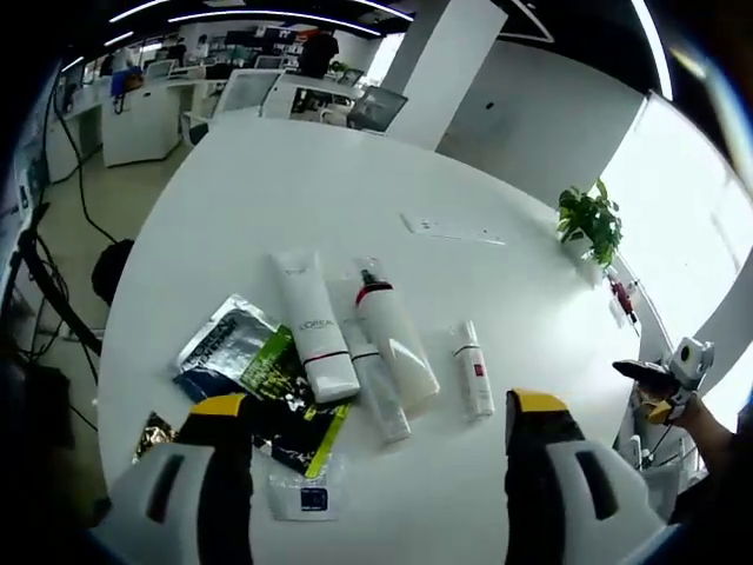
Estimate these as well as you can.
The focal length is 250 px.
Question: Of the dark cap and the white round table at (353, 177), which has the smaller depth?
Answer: the dark cap

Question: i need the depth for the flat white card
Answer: 49.7 centimeters

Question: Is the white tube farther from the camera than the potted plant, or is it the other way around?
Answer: the potted plant

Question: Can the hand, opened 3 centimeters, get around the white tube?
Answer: no

